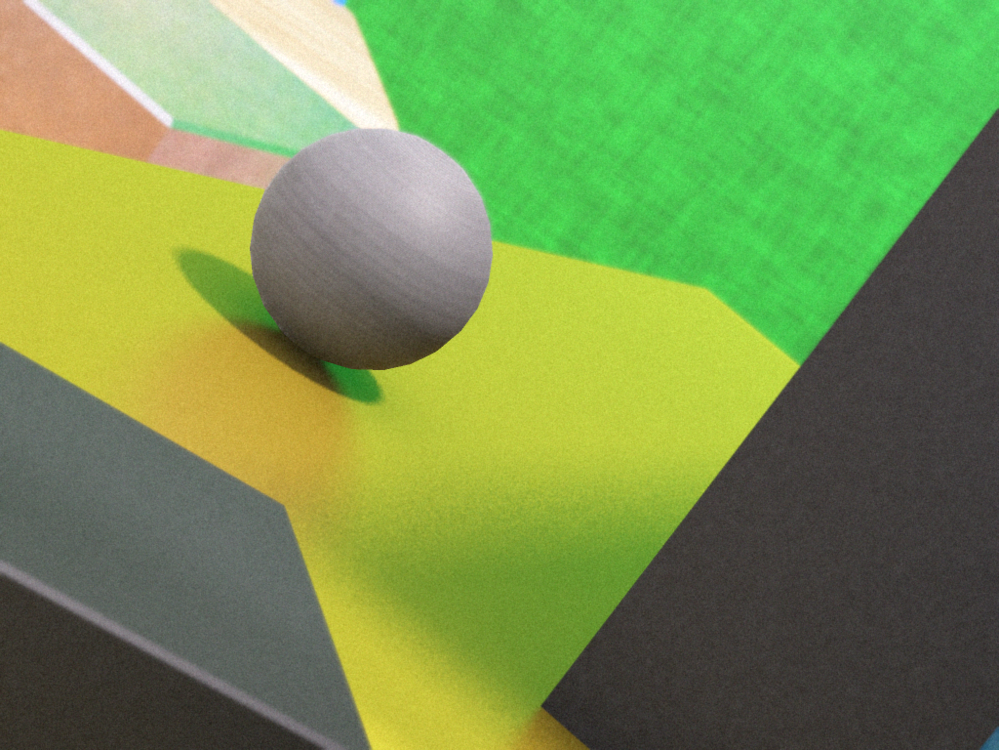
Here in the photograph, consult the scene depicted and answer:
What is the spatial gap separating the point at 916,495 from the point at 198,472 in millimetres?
121

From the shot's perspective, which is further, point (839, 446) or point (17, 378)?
point (839, 446)

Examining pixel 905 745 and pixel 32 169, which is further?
pixel 32 169

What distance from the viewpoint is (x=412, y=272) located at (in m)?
0.552

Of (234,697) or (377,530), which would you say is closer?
(234,697)

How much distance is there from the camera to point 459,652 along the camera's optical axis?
479 millimetres

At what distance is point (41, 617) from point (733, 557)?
6.56 inches

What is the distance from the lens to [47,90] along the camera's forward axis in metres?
1.766

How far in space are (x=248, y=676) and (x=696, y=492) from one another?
0.348m

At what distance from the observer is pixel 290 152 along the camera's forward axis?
1.872 meters

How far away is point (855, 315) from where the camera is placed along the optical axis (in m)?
0.466

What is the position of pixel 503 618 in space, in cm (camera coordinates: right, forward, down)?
(0.1, 50.9, 3.8)

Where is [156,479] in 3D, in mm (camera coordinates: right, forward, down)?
(-40, 377, 12)

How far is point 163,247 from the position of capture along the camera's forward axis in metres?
0.573

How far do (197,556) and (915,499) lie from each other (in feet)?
0.449

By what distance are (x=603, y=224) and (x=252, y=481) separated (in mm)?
3142

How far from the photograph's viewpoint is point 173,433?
1.581 feet

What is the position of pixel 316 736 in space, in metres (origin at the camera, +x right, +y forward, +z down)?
(-0.019, 0.338, 0.038)

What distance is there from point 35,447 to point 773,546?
5.68 inches

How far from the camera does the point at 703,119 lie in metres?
3.593

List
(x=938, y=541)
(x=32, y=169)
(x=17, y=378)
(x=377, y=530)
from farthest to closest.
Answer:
(x=32, y=169), (x=377, y=530), (x=938, y=541), (x=17, y=378)

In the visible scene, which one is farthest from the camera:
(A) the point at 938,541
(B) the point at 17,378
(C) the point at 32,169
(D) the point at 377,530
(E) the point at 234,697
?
(C) the point at 32,169

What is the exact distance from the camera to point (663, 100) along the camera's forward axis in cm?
357.9
